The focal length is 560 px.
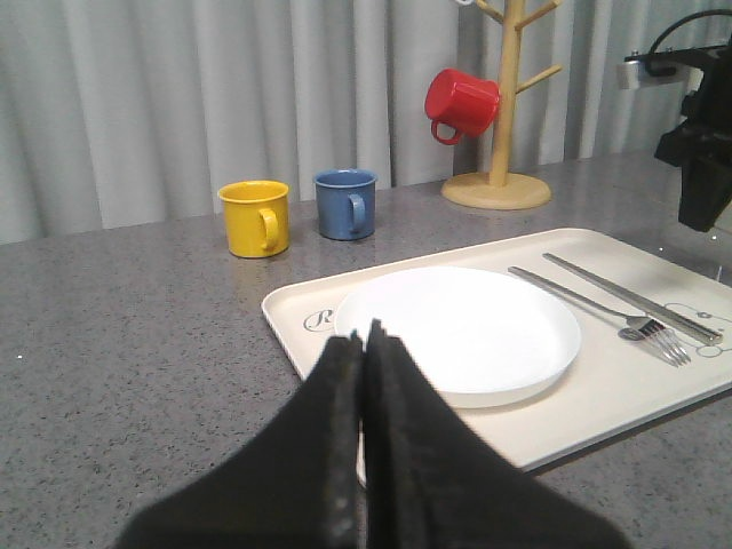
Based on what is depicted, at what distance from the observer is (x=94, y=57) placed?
648 millimetres

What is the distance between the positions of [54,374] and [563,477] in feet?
1.177

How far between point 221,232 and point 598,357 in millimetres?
460

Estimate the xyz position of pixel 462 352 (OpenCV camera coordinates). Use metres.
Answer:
(0.073, 0.079, 0.427)

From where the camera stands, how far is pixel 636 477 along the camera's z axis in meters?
0.313

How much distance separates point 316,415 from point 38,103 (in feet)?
2.341

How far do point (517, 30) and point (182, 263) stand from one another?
508 millimetres

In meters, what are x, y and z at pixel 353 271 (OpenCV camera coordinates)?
(-0.013, 0.022, 0.545)

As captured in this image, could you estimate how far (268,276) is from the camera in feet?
1.886

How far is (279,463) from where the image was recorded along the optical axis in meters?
0.070

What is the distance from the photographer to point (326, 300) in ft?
1.693

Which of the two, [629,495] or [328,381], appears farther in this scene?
[629,495]

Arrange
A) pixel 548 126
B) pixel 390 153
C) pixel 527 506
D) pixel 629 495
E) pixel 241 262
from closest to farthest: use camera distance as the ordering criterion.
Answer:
pixel 527 506 → pixel 629 495 → pixel 241 262 → pixel 390 153 → pixel 548 126

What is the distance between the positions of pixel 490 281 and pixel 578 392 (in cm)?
14.6

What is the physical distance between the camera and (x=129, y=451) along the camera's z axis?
0.342 metres

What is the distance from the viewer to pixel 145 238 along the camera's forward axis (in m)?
0.687

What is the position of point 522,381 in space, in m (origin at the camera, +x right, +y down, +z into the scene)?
(0.107, 0.092, 0.390)

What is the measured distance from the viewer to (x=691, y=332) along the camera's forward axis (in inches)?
17.64

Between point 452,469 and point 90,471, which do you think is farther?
point 90,471

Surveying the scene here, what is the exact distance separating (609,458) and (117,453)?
0.953 feet

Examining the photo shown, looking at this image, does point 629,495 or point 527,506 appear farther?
point 629,495

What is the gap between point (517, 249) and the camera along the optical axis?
613 mm

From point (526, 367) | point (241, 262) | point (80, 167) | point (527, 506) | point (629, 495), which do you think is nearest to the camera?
point (527, 506)
